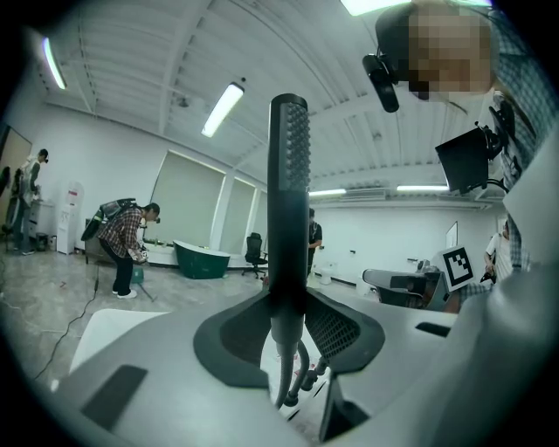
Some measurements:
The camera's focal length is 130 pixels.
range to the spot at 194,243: 281.9 centimetres.
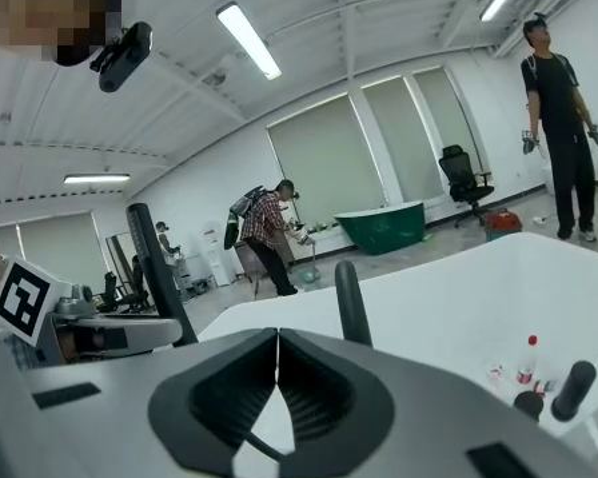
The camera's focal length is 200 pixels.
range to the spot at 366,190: 323.4 centimetres.
